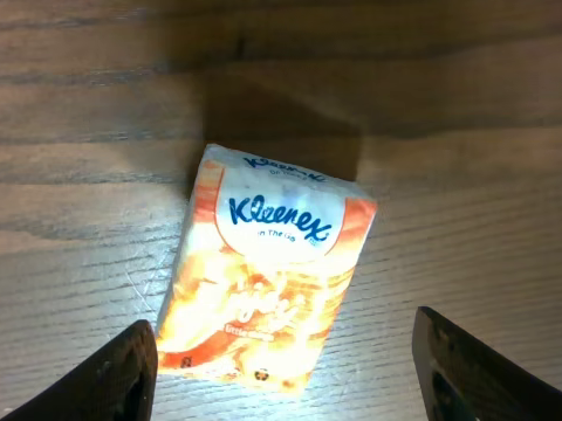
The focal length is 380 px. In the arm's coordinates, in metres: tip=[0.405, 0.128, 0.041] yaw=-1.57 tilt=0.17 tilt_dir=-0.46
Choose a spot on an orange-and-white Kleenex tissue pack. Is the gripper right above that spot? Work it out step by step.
Orange-and-white Kleenex tissue pack: at (279, 222)
Spot straight below the gripper: (269, 308)
Offset right in the image ≈ 0.003 m
Offset up in the image ≈ 0.026 m
Image right, in the arm's axes = (cos(yaw), sin(yaw)) = (cos(-1.57), sin(-1.57)) = (0.001, -1.000)
Image up, in the arm's axes = (-sin(yaw), cos(yaw)) = (1.000, 0.001)
Move = offset right × image right + offset up × image up = 0.003 × (0.001, -1.000) + 0.026 × (1.000, 0.001) = (0.026, -0.003) m
Target = tip + move = (0.405, 0.128) + (0.026, -0.003) = (0.431, 0.125) m
Length of the move = √(0.026² + (-0.003)²) = 0.026 m
Lined up (within 0.02 m)? 0.026 ≥ 0.02, so no
